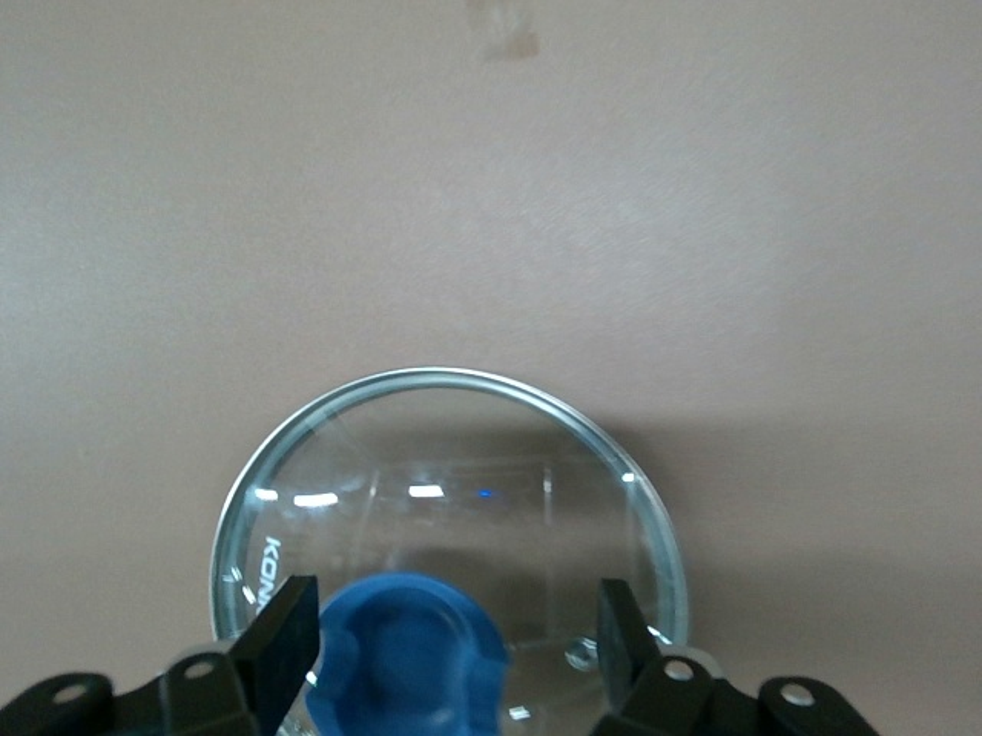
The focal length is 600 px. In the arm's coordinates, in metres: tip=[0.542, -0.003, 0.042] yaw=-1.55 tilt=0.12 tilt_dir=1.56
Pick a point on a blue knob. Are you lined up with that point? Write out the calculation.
Blue knob: at (408, 652)
Spot straight below the gripper: (463, 586)
Error right in the picture ≈ -0.016 m
Error up in the picture ≈ -0.019 m
Picture right, in the arm's axes = (cos(yaw), sin(yaw)) = (cos(-1.55), sin(-1.55)) = (0.021, -1.000)
Picture up, in the arm's axes = (-sin(yaw), cos(yaw)) = (1.000, 0.021)
Move = error right × picture right + error up × picture up = -0.016 × (0.021, -1.000) + (-0.019) × (1.000, 0.021) = (-0.019, 0.016) m
Target = tip + move = (0.542, -0.003) + (-0.019, 0.016) = (0.523, 0.013) m
Distance to move = √((-0.019)² + 0.016²) = 0.025 m
Lined up (within 0.02 m)? 0.025 ≥ 0.02, so no
